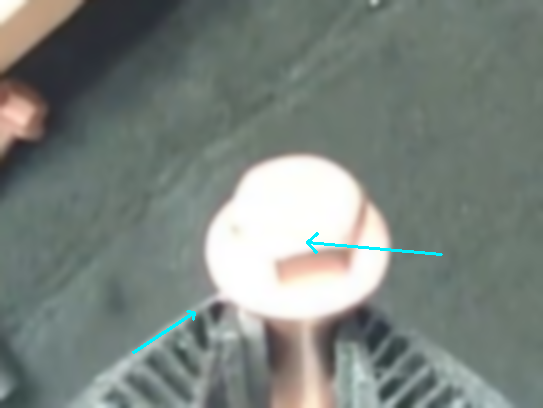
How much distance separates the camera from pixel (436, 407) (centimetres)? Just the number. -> 10.3
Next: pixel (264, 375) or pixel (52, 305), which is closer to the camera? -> pixel (264, 375)
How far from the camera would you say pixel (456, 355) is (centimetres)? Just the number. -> 28.0
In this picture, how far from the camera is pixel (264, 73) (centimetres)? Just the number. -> 28.5
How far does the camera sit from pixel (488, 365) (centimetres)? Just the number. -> 27.9
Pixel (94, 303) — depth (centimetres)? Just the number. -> 30.3
